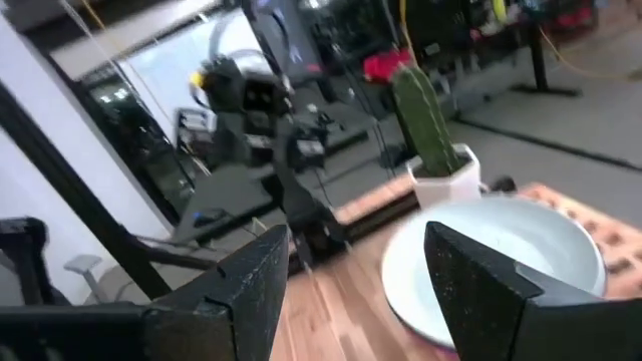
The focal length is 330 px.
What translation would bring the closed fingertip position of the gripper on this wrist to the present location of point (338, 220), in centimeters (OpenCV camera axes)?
(2.0, 8.8, 78.9)

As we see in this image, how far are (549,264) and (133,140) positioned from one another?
3.998 m

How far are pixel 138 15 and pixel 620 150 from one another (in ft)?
13.785

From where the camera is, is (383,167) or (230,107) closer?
(230,107)

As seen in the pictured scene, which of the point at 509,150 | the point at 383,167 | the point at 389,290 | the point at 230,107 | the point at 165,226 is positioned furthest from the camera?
the point at 165,226

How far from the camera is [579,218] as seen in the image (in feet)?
1.226

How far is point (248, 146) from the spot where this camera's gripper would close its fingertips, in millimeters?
312

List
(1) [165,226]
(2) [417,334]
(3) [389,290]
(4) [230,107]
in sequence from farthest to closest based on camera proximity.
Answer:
(1) [165,226], (4) [230,107], (3) [389,290], (2) [417,334]

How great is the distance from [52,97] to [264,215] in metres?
3.335

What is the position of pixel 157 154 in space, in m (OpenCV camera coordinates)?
(-1.886, -0.296, 3.606)

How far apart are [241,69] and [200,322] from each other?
1.380ft

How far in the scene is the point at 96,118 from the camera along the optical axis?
3420 mm

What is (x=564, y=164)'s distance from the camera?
213.0 cm

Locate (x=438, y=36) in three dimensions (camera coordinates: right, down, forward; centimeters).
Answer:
(79.7, -103.7, 231.9)

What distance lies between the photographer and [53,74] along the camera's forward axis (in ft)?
10.578

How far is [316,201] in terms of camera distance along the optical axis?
75.3 cm

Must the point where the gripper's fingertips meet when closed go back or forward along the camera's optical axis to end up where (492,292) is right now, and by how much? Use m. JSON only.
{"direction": "back", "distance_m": 0.040}

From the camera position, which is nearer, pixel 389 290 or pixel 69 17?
pixel 389 290

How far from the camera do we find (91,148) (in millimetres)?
3340

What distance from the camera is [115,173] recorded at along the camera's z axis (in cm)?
349.0

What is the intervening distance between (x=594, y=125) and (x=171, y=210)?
13.615 ft

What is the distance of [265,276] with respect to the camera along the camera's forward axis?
0.077 metres

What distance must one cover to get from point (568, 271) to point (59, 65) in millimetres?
4442

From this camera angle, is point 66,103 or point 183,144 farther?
point 66,103

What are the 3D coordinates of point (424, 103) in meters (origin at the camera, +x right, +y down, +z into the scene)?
(0.175, -0.140, 0.584)

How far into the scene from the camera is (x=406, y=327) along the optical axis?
30.2 centimetres

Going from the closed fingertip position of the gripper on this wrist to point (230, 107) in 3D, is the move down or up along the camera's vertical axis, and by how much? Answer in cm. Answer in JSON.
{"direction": "up", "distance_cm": 11.5}
